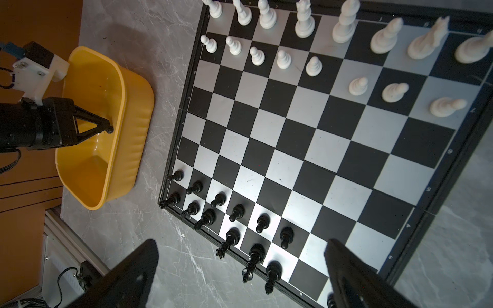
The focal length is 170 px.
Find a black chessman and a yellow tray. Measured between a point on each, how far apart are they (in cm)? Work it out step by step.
Black chessman: pixel (233, 233), depth ≈ 23.8 cm
Yellow tray: pixel (96, 165), depth ≈ 38.2 cm
Gap across the image ≈ 31.8 cm
Depth gap = 38.2 - 23.8 = 14.4 cm
Total distance = √(gap across the image² + depth gap²) = √(31.8² + 14.4²) = 34.9 cm
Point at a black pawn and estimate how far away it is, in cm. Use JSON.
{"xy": [286, 233], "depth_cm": 20.9}
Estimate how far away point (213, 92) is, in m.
0.24
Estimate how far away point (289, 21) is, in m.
0.20
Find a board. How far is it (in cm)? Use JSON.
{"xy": [348, 165], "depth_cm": 18.4}
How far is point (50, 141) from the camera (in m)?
0.26
